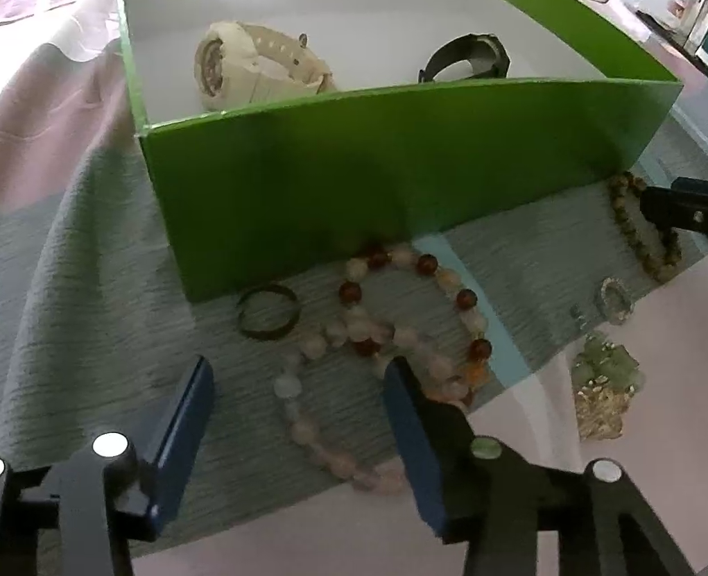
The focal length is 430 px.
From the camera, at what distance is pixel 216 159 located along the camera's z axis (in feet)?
0.293

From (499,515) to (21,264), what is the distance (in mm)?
171

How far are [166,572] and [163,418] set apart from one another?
0.050 meters

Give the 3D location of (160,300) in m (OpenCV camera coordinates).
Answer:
(-0.064, 0.005, 0.132)

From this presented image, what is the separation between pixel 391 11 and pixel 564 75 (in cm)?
13.9

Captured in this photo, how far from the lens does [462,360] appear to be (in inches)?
5.64

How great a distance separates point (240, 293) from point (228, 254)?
0.90 inches

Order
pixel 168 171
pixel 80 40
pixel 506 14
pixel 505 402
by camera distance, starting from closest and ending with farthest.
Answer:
pixel 168 171 → pixel 505 402 → pixel 80 40 → pixel 506 14

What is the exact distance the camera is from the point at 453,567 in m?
0.105

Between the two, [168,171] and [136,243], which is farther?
[136,243]

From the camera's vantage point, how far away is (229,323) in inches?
5.25

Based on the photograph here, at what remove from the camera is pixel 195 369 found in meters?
0.106

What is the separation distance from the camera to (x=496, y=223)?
180mm

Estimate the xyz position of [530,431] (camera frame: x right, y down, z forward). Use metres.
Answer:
(0.061, 0.049, 0.132)

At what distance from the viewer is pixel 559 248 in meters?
0.180

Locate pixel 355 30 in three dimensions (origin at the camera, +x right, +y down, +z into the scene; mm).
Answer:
(6, -174, 252)

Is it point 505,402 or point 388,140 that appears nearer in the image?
point 388,140

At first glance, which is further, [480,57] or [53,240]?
[480,57]

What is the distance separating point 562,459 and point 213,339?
126 mm

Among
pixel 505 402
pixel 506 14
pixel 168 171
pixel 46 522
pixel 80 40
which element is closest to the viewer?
pixel 46 522

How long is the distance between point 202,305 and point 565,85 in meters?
0.145

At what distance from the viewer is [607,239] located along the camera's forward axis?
191 millimetres

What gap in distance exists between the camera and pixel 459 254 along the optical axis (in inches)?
6.60
